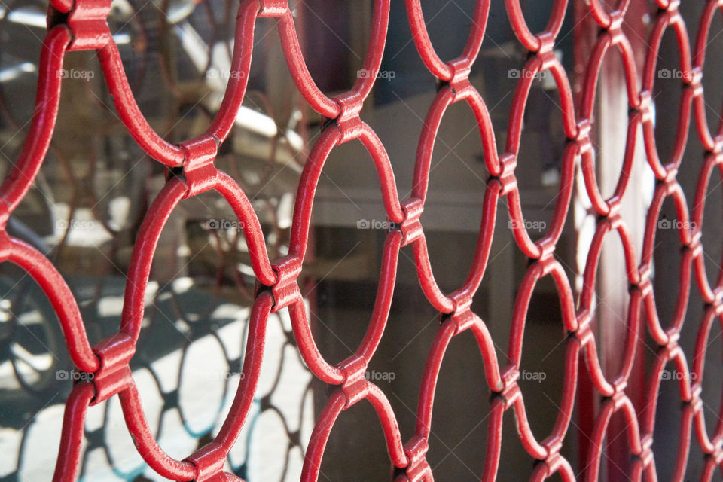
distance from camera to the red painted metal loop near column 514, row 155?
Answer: around 0.607 metres
